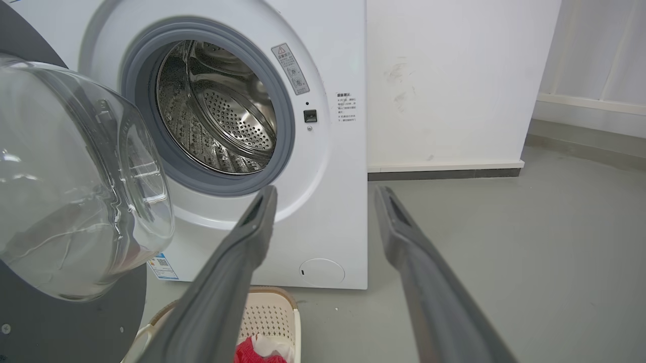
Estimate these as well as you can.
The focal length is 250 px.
The spot at pixel (393, 20) lies at roughly 81.9 cm from the camera.
The spot at pixel (506, 104) is at a depth of 90.8 cm.
Weighing the spot at pixel (442, 184) against the spot at pixel (335, 306) for camera distance, the nearer is the spot at pixel (335, 306).
The distance from the spot at pixel (345, 294) to the spot at pixel (335, 306) is 4.3 cm.
From the viewpoint of this photo, the spot at pixel (464, 84) is 89.0 cm away.
Relative to the camera, the spot at pixel (345, 294) sits at a depth of 66.4 cm.
The range from the camera to the spot at pixel (554, 240) is 73.5 cm.
